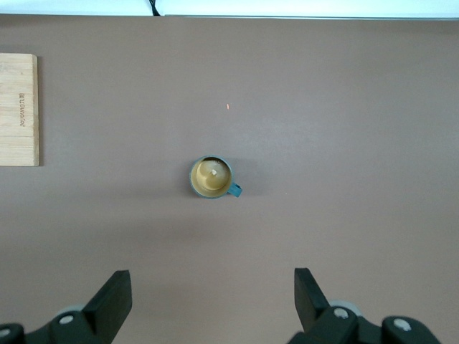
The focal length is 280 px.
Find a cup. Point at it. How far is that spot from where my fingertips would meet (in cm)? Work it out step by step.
Where the fingertips would meet: pixel (213, 274), depth ≈ 16.4 cm
Cup: pixel (211, 173), depth ≈ 58.6 cm
Ahead = object depth - fingertip depth = 58.6 - 16.4 = 42.2 cm
Right of the fingertips ≈ -3.2 cm
Down from the fingertips ≈ -5.8 cm
Total distance = sqrt(ahead^2 + right^2 + down^2) = sqrt(42.2^2 + (-3.2)^2 + (-5.8)^2) = 42.7 cm
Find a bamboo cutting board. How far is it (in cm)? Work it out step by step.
Position in the image: (18, 67)
Edge pixels: (19, 54), (19, 165)
Size in pixels = 165 - 54 = 111 px
True size ≈ 23.7 cm
Distance from the camera = focal length * true size / size in pixels = 280 * 23.7 / 111 = 59.8 cm
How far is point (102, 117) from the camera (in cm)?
60.5
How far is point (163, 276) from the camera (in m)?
0.629
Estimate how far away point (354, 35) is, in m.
0.598
